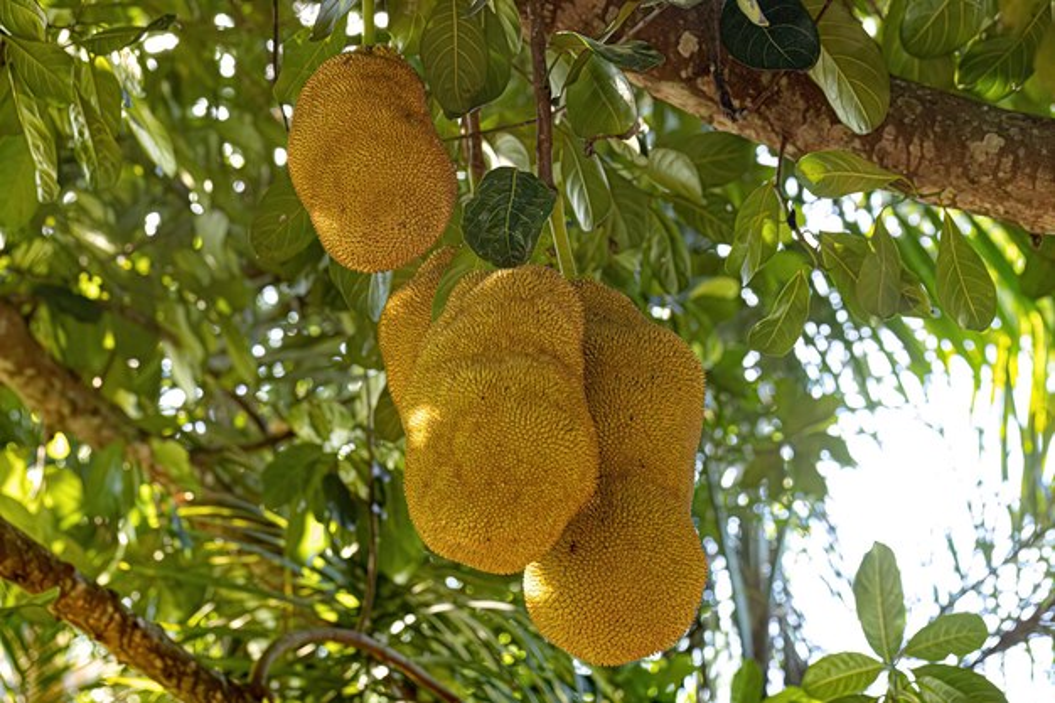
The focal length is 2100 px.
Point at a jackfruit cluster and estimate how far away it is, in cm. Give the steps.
Location: (555, 449)
Edges: (440, 253), (666, 648)
Size in the image = √((666 − 440)² + (648 − 253)²) = 455 px
Real size ≈ 52.7 cm
Distance = focal length × real size / size in the image = 2100 × 52.7 / 455 = 243.2 cm
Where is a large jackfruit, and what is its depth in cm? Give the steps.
Location: (501, 422)
Edges: (484, 570), (518, 270)
Size in the image = √((518 − 484)² + (570 − 270)²) = 302 px
Real size ≈ 34.4 cm
Distance = focal length × real size / size in the image = 2100 × 34.4 / 302 = 239.2 cm
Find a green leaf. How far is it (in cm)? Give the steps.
Location: (37, 142)
Edges: (12, 75), (53, 199)
Size in the image = √((53 − 12)² + (199 − 75)²) = 131 px
Real size ≈ 18.8 cm
Distance = focal length × real size / size in the image = 2100 × 18.8 / 131 = 301.4 cm
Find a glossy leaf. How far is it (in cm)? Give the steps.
Location: (880, 602)
Edges: (875, 545), (887, 661)
Size in the image = √((887 − 875)² + (661 − 545)²) = 117 px
Real size ≈ 16.6 cm
Distance = focal length × real size / size in the image = 2100 × 16.6 / 117 = 297.9 cm
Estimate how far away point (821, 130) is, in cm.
286.9
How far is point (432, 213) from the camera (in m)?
2.621
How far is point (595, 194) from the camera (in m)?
2.956
